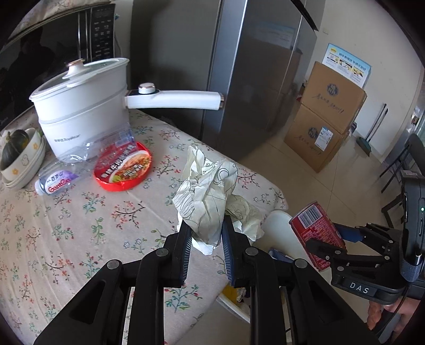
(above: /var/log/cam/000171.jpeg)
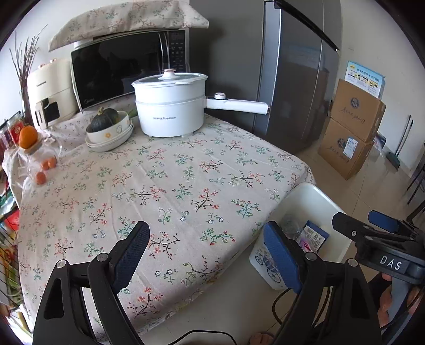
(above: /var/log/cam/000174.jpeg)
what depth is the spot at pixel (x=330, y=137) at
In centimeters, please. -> 89.9
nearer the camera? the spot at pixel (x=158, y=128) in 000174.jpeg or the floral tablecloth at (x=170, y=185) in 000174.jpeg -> floral tablecloth at (x=170, y=185) in 000174.jpeg
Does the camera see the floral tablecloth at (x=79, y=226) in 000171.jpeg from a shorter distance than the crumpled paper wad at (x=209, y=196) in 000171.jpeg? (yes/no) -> No.
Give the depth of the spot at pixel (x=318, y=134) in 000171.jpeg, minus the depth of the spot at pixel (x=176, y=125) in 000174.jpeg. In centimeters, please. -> 34.6
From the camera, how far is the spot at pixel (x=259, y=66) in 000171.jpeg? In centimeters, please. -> 39.2
